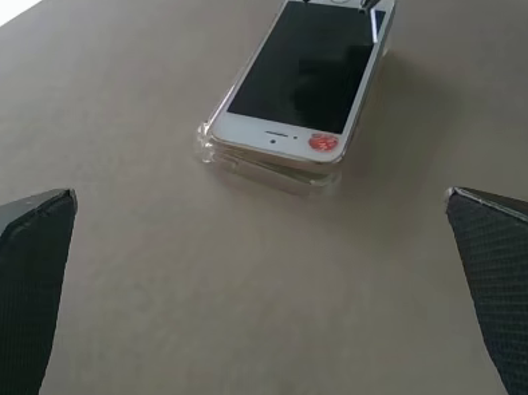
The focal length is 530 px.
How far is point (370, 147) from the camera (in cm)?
21.9
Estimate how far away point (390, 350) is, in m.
0.158
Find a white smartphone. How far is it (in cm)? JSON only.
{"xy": [291, 107], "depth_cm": 21.7}
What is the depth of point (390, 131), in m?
0.226
